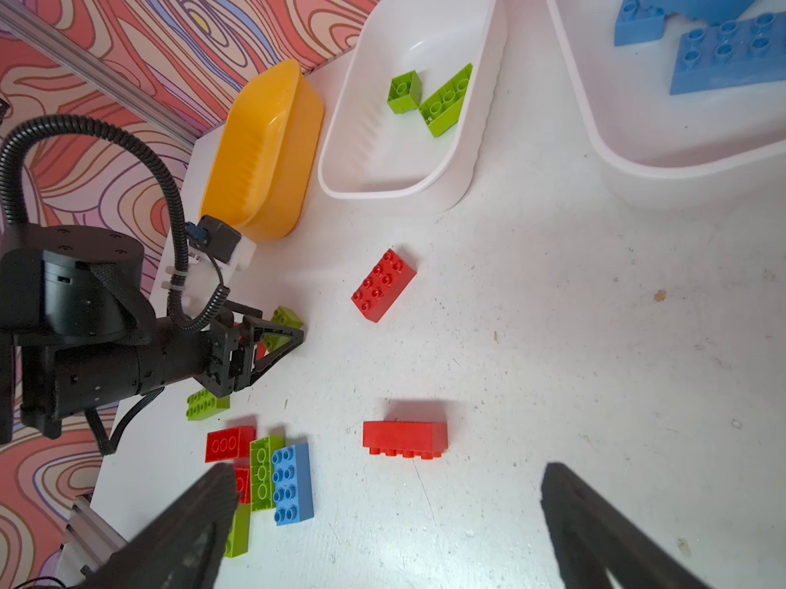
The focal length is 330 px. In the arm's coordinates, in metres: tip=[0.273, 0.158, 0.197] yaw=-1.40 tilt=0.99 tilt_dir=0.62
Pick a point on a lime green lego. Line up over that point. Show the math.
Lime green lego: pixel (264, 446)
Going straight down, the gripper lands at: (521, 453)
Offset right in the image ≈ -0.263 m
Offset up in the image ≈ 0.003 m
Image right, in the arm's axes = (cos(yaw), sin(yaw)) = (cos(-1.40), sin(-1.40)) = (0.170, -0.985)
Image up, in the arm's axes = (-sin(yaw), cos(yaw)) = (0.985, 0.170)
Move = offset right × image right + offset up × image up = -0.263 × (0.170, -0.985) + 0.003 × (0.985, 0.170) = (-0.042, 0.260) m
New position = tip + move = (0.273, 0.158) + (-0.042, 0.260) = (0.231, 0.418) m
Length of the move = √((-0.042)² + 0.260²) = 0.263 m
Lined up before the move (within 0.02 m)? 0.263 ≥ 0.02, so no
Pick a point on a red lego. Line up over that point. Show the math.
Red lego: pixel (391, 275)
Going straight down, the gripper lands at: (521, 453)
Offset right in the image ≈ -0.093 m
Offset up in the image ≈ 0.148 m
Image right, in the arm's axes = (cos(yaw), sin(yaw)) = (cos(-1.40), sin(-1.40)) = (0.170, -0.985)
Image up, in the arm's axes = (-sin(yaw), cos(yaw)) = (0.985, 0.170)
Move = offset right × image right + offset up × image up = -0.093 × (0.170, -0.985) + 0.148 × (0.985, 0.170) = (0.130, 0.117) m
New position = tip + move = (0.273, 0.158) + (0.130, 0.117) = (0.403, 0.275) m
Length of the move = √(0.130² + 0.117²) = 0.175 m
Lined up before the move (within 0.02 m)? 0.175 ≥ 0.02, so no
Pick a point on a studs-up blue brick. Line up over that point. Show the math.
Studs-up blue brick: pixel (290, 459)
Going straight down, the gripper lands at: (521, 453)
Offset right in the image ≈ -0.216 m
Offset up in the image ≈ -0.007 m
Image right, in the arm's axes = (cos(yaw), sin(yaw)) = (cos(-1.40), sin(-1.40)) = (0.170, -0.985)
Image up, in the arm's axes = (-sin(yaw), cos(yaw)) = (0.985, 0.170)
Move = offset right × image right + offset up × image up = -0.216 × (0.170, -0.985) + (-0.007) × (0.985, 0.170) = (-0.044, 0.212) m
New position = tip + move = (0.273, 0.158) + (-0.044, 0.212) = (0.229, 0.370) m
Length of the move = √((-0.044)² + 0.212²) = 0.217 m
Lined up before the move (within 0.02 m)? 0.217 ≥ 0.02, so no
